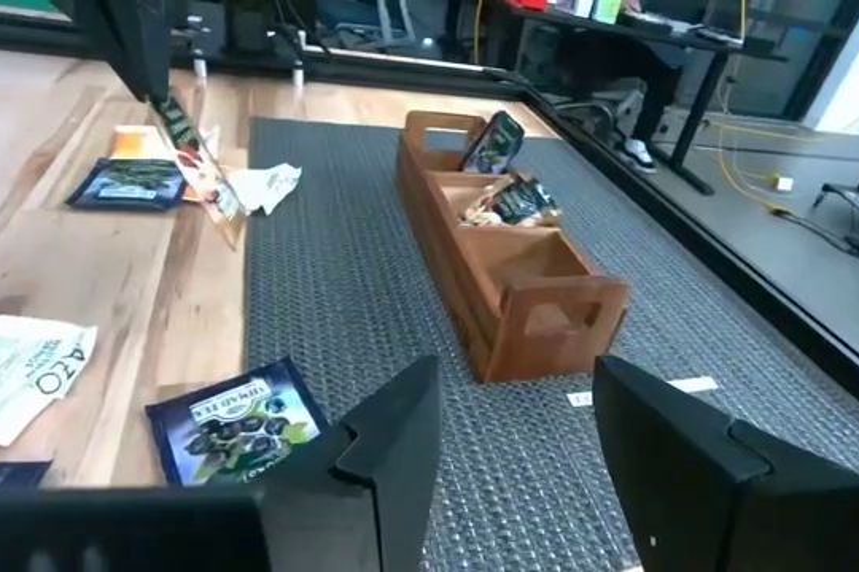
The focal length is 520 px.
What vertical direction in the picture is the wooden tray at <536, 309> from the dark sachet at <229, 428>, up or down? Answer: Up.
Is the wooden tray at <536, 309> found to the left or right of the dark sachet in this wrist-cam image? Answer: Right.
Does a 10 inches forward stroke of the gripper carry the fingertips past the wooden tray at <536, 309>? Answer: Yep.
